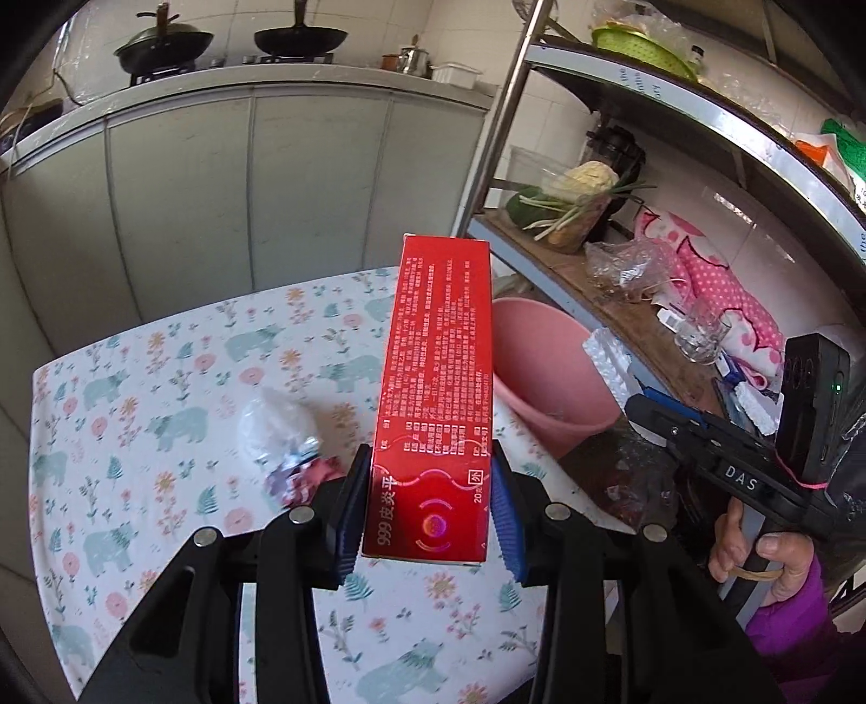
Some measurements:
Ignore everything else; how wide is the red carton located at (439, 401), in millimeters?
39 mm
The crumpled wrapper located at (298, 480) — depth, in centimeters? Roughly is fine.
20 cm
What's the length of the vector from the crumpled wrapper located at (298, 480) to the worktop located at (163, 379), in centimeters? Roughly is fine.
19 cm
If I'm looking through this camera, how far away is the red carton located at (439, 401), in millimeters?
115 mm
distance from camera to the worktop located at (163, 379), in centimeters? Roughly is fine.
25 cm
